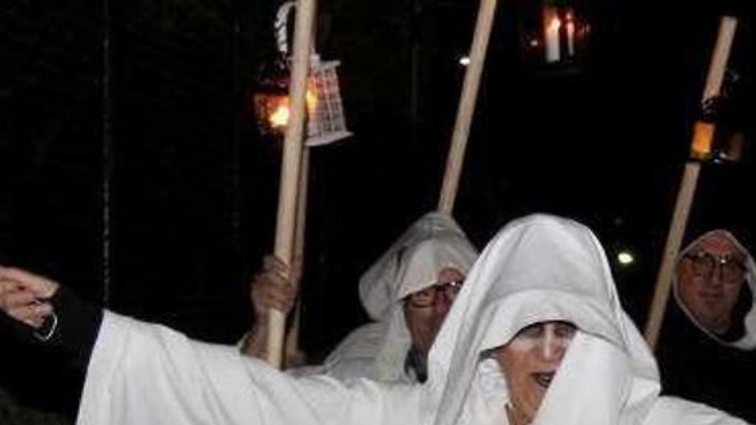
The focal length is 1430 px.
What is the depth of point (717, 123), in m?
5.78
